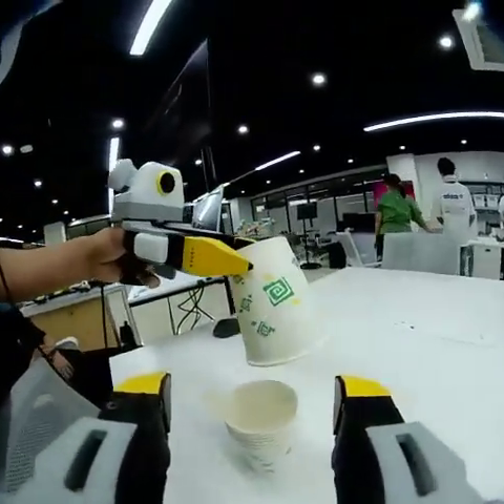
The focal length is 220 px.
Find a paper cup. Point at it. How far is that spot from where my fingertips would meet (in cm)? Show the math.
Where the fingertips would meet: pixel (269, 360), depth ≈ 12.8 cm
Paper cup: pixel (278, 319), depth ≈ 14.9 cm
Ahead = object depth − fingertip depth = 14.9 − 12.8 = 2.1 cm
Right of the fingertips ≈ 0.8 cm
Down from the fingertips ≈ -2.2 cm
Distance = √(ahead² + right² + down²) = √(2.1² + 0.8² + (-2.2)²) = 3.1 cm
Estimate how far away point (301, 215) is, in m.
4.54
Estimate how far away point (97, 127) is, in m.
1.88
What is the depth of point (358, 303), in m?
0.65
